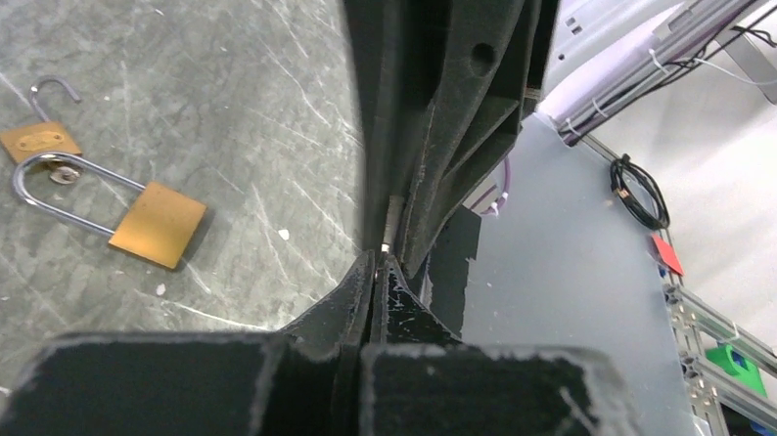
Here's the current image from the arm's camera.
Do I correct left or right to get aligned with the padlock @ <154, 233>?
Left, as far as I can tell.
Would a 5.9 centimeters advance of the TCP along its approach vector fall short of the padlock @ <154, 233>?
yes
